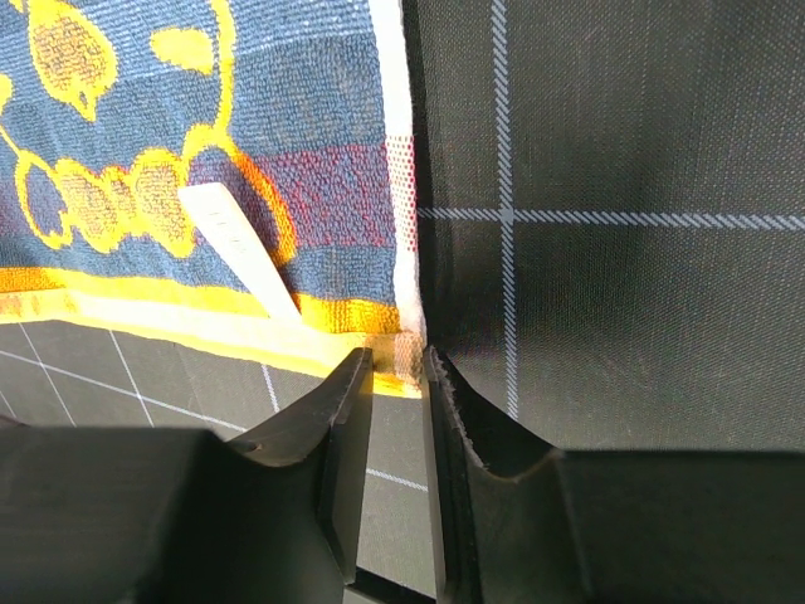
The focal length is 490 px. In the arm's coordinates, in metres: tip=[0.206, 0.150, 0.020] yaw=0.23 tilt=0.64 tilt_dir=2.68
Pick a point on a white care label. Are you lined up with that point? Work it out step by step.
White care label: at (216, 214)
Going straight down, the gripper lands at: (395, 360)
Gap right in the picture ≈ -0.058 m
Gap up in the picture ≈ 0.038 m
Picture right, in the arm's axes = (cos(yaw), sin(yaw)) = (cos(0.23), sin(0.23)) = (0.974, 0.228)
Picture up, in the arm's axes = (-sin(yaw), cos(yaw)) = (-0.228, 0.974)
Move = gap right * picture right + gap up * picture up = -0.058 * (0.974, 0.228) + 0.038 * (-0.228, 0.974) = (-0.065, 0.024) m
New position = tip + move = (0.206, 0.150) + (-0.065, 0.024) = (0.141, 0.174) m
Length of the move = sqrt((-0.065)^2 + 0.024^2) = 0.069 m
Lined up (within 0.02 m)? 0.069 >= 0.02, so no
